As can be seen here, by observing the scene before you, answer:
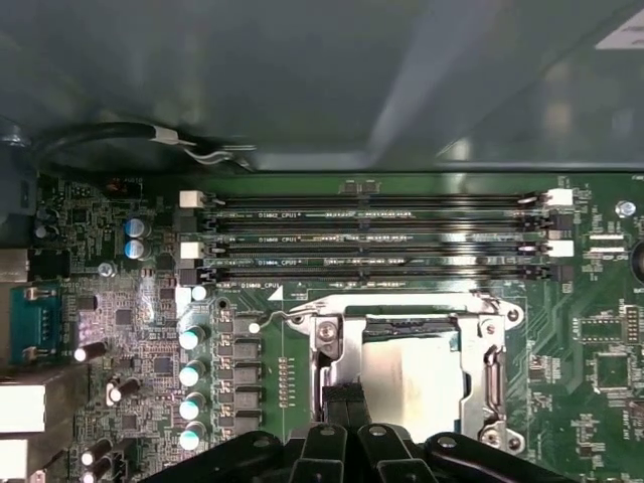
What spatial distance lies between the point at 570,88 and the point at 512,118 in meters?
0.022

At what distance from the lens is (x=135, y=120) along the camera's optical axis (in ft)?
0.394

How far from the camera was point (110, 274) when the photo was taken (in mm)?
170

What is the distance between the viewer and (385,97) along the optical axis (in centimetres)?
10.1

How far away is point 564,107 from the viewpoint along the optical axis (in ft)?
0.342

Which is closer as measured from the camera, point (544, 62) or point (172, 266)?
point (544, 62)

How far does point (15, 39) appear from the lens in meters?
0.075

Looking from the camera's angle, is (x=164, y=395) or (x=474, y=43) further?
(x=164, y=395)

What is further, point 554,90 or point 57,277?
point 57,277

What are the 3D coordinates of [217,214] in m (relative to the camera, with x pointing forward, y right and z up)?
(0.169, -0.043, 0.013)

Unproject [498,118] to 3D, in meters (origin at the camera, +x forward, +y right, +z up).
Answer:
(0.114, 0.051, 0.037)

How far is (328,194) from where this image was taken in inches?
6.81

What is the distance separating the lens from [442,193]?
0.174 m

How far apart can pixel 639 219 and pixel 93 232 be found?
242 millimetres

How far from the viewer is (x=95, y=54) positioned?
0.266ft

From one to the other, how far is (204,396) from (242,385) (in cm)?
1.7

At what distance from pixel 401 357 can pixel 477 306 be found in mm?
40
